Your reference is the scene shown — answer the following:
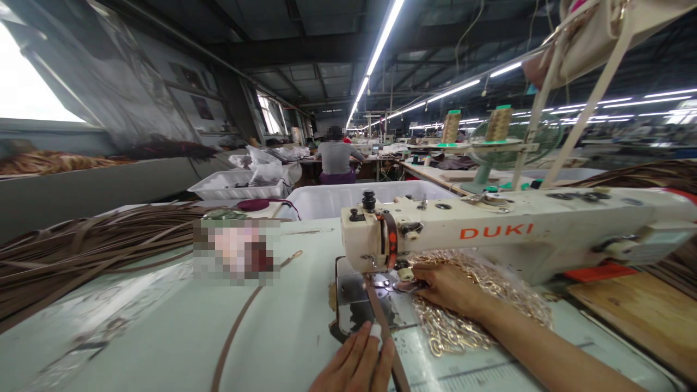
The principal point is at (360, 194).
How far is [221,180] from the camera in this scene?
62.61 inches

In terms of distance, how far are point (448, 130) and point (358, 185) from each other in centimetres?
78.2

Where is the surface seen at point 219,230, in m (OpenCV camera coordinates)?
(-0.245, 0.083, 0.292)

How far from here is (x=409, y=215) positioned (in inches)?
8.86

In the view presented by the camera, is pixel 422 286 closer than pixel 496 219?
No

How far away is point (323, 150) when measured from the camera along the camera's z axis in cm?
175.8

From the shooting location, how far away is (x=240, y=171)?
1.713 m

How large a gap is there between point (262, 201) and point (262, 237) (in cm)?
61.8

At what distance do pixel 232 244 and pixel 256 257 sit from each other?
58 millimetres

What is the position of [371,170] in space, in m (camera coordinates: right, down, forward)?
(0.162, -0.491, 2.608)

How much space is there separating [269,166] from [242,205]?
900 mm

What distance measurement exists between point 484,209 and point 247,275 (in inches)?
17.31

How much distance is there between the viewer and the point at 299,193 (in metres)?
1.112

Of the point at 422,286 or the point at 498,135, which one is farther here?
the point at 498,135

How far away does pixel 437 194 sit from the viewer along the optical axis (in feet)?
3.570

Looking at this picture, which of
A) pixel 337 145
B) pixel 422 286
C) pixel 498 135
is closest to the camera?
pixel 422 286

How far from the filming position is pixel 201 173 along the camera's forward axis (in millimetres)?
2867

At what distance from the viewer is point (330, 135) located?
1.931 meters

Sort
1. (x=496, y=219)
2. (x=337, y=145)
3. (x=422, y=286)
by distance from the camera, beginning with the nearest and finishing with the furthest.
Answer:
(x=496, y=219)
(x=422, y=286)
(x=337, y=145)

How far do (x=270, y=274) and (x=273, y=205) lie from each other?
0.578 metres

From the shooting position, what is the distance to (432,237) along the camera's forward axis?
0.224 metres

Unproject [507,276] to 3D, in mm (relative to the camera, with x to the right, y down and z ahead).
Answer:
(269, 199, 307)
